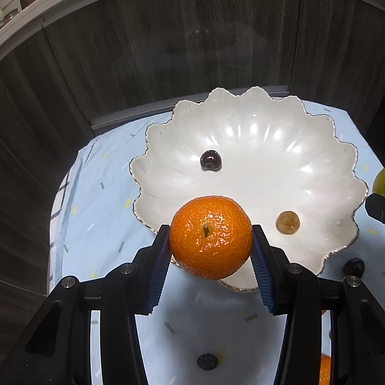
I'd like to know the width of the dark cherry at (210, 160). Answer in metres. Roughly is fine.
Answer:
0.03 m.
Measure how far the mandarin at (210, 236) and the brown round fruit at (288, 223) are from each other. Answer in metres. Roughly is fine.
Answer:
0.16 m.
